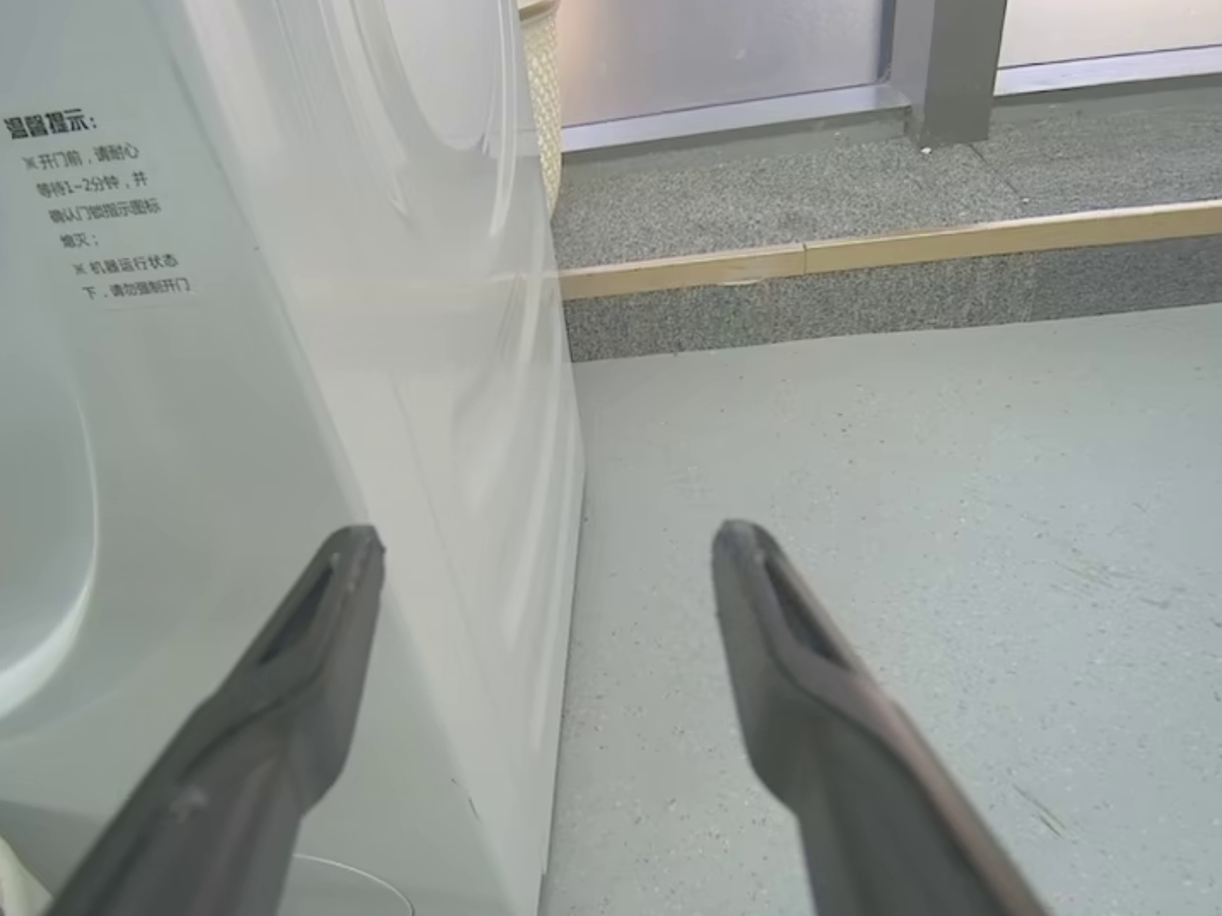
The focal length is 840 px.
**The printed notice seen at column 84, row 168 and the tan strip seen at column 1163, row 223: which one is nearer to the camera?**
The printed notice.

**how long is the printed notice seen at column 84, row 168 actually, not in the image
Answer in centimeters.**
4.9 cm.

